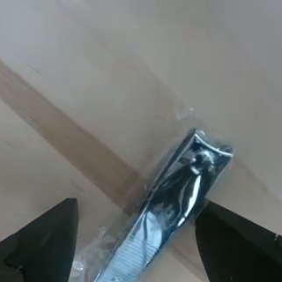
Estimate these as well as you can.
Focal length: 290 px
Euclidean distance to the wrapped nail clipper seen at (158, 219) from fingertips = 1.0 cm.
